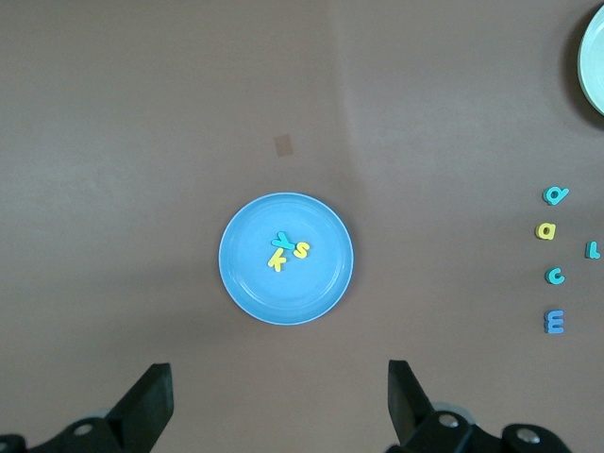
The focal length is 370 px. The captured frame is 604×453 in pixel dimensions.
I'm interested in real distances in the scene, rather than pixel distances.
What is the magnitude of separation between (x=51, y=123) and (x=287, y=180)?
1.199ft

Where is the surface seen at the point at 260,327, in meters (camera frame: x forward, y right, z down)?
(0.572, -0.069, 0.151)

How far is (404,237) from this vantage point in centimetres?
55.7

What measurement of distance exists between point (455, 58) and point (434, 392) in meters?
0.512

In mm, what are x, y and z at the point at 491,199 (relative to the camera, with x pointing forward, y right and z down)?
(551, 282, -47)

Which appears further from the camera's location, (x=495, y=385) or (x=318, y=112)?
(x=495, y=385)

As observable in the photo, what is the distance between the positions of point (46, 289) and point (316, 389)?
45.4cm

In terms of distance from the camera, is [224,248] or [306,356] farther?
[306,356]

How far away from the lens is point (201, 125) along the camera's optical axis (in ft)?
1.783

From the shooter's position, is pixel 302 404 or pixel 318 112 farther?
pixel 302 404

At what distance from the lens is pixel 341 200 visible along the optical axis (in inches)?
21.75

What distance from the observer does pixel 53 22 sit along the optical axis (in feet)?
1.743

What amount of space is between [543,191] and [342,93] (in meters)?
0.337

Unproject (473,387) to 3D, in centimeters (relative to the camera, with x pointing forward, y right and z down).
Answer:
(57.8, 26.8, 25.0)

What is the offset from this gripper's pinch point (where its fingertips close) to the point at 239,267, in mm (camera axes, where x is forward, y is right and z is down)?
(389, -89, -6)

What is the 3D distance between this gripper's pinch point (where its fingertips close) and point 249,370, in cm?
45.1

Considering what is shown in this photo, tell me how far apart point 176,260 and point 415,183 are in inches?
15.10

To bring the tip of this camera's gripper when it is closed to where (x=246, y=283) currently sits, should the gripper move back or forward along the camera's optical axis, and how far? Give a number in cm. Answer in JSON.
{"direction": "forward", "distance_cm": 39.2}

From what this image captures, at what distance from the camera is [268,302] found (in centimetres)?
55.8

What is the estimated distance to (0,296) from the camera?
1.873 feet

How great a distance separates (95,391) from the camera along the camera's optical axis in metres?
0.585

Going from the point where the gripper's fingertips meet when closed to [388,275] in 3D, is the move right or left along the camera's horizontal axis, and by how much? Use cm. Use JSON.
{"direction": "right", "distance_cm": 13.8}

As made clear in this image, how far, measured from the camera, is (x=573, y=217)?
0.552m

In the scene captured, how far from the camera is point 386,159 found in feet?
1.791

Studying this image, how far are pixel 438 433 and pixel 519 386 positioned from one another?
1.969 ft
